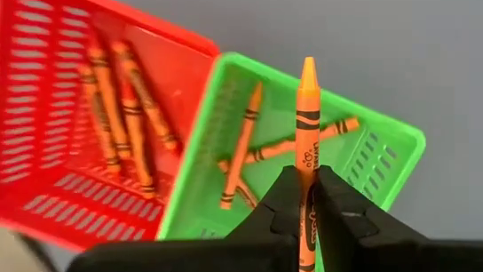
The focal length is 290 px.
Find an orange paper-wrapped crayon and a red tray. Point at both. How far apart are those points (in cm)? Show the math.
Orange paper-wrapped crayon: at (98, 55), depth: about 19.1 cm
Red tray: at (80, 209), depth: about 20.0 cm
Gap in the image plane: about 10.7 cm
Depth gap = 20.0 - 19.1 = 0.9 cm
Straight-line distance = sqrt(gap in the image plane^2 + depth gap^2) = sqrt(10.7^2 + 0.9^2) = 10.7 cm
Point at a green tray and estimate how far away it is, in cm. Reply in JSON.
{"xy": [371, 155], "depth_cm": 18.5}
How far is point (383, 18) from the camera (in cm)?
18.0
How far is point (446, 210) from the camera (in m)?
0.216
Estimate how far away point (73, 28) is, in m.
0.179
